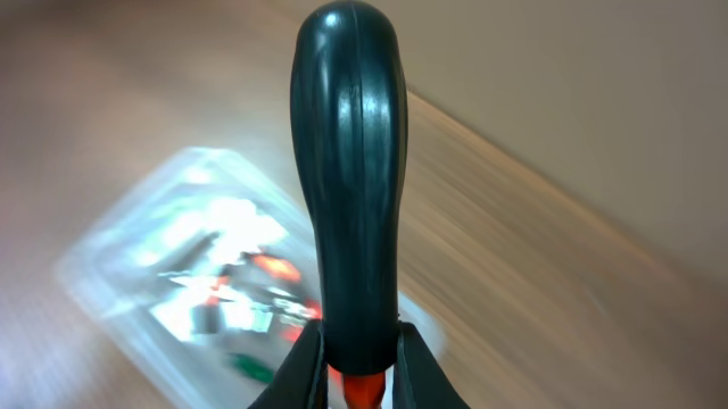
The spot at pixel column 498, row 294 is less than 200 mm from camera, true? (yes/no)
No

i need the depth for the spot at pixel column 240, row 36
Depth: 595 mm.

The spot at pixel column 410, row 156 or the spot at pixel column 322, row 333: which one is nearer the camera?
Looks like the spot at pixel column 322, row 333.

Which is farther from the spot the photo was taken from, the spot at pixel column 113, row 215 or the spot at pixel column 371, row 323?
My answer is the spot at pixel column 113, row 215.

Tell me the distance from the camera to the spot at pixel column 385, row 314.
Estimated at 81 mm.

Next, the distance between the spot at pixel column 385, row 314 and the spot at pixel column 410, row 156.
Best guess: 436 mm.

